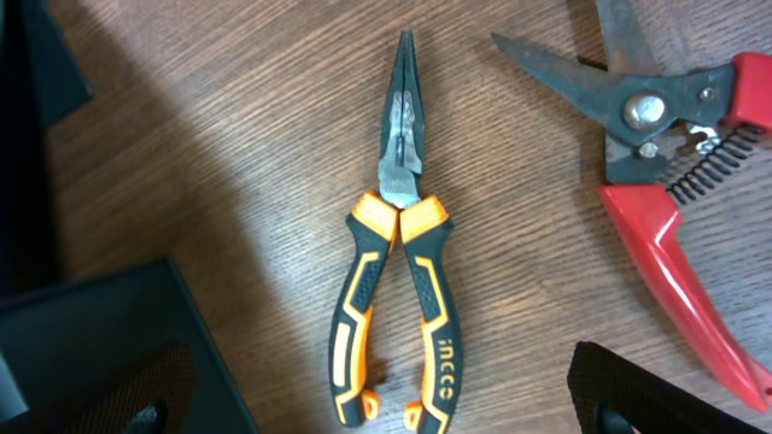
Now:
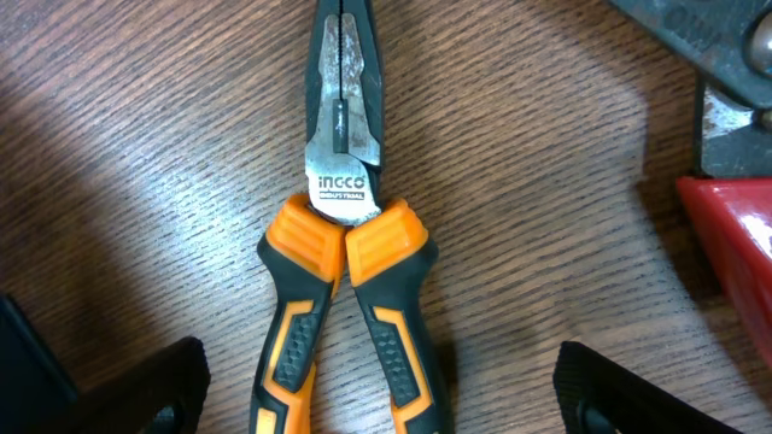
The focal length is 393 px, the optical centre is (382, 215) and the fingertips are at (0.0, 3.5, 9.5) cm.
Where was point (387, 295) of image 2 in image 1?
[424, 249]
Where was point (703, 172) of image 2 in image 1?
[609, 182]
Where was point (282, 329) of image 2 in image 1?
[359, 270]
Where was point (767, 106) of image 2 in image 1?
[638, 145]
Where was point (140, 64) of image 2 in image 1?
[277, 112]
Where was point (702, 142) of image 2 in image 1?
[606, 165]
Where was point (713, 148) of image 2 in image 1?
[612, 168]
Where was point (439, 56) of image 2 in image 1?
[457, 112]
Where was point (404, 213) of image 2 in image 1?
[435, 201]
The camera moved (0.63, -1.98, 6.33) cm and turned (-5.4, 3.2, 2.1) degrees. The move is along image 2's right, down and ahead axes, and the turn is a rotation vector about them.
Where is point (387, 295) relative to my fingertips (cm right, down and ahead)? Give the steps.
In image 1: (424, 249)
Lens distortion: small
Corrected for the turn = (424, 249) rotated by (5.4, -3.2, -2.1) degrees = (402, 211)
Shift in y = 211 - 295 = -84 px
Pixels from centre = 211 - 215 = -4 px
Depth = (focal length × move down - pixels from centre × move ahead) / shift = (393 × (-1.98) - (-4) × 6.33) / (-84) = (-778.14 - (-25.32)) / (-84) = -752.82 / (-84) = 9.0 cm
Right of the camera = (x - centre x) × depth / focal length = (387 - 382) × 9.0 / 393 = 0.1 cm
Down from the camera = (y - centre y) × depth / focal length = (295 - 215) × 9.0 / 393 = 1.8 cm
Offset = (right, down, depth) - fingertips = (0.1, 1.8, 9.0) - (0.0, 3.5, 9.5) = (0.1, -1.7, -0.5) cm
Would closing now pinch that exact spot? maybe
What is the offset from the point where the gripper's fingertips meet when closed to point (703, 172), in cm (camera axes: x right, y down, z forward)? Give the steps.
In image 1: (609, 182)
Lens distortion: small
Corrected for the turn = (609, 182) rotated by (5.4, -3.2, -2.1) degrees = (581, 138)
Shift in x = 581 - 703 = -122 px
Pixels from centre = 581 - 382 = 199 px
Depth = (focal length × move right - pixels from centre × move ahead) / shift = (393 × 0.63 - 199 × 6.33) / (-122) = (247.59 - 1259.67) / (-122) = -1012.08 / (-122) = 8.3 cm
Right of the camera = (x - centre x) × depth / focal length = (703 - 382) × 8.3 / 393 = 6.8 cm
Down from the camera = (y - centre y) × depth / focal length = (172 - 215) × 8.3 / 393 = -0.9 cm
Offset = (right, down, depth) - fingertips = (6.8, -0.9, 8.3) - (0.0, 3.5, 9.5) = (6.8, -4.4, -1.2) cm
Would closing now pinch that exact spot? no
